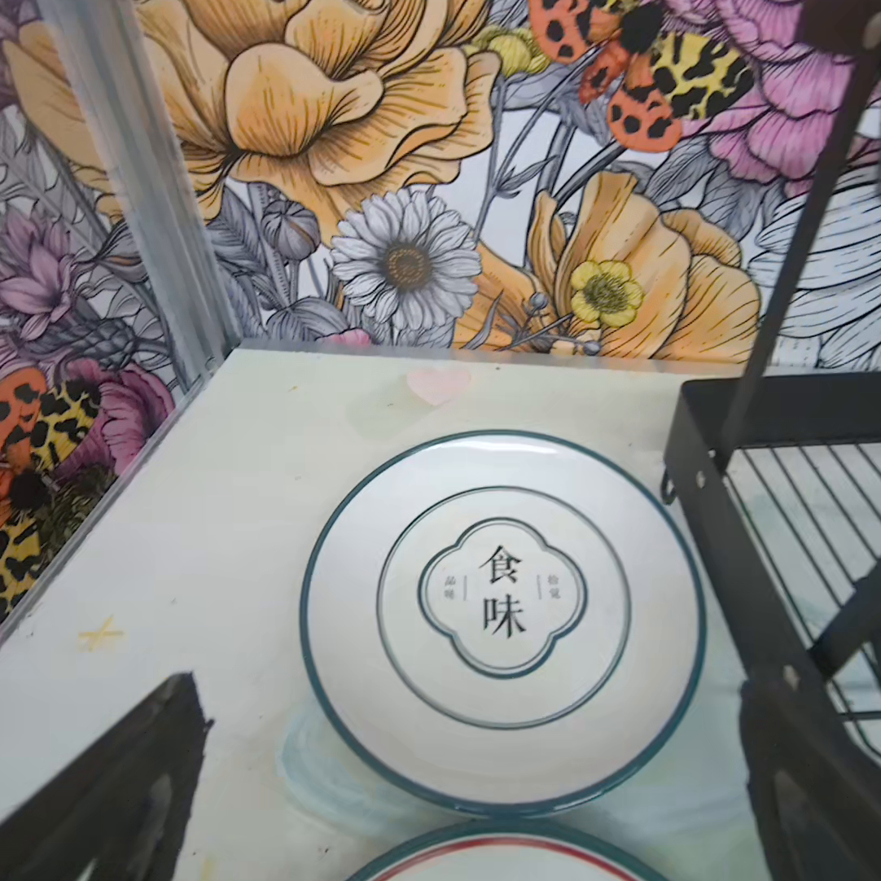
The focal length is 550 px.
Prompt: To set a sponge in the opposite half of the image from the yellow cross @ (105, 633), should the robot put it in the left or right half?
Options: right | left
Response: right

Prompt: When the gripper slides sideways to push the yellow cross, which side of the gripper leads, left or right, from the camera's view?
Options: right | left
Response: left

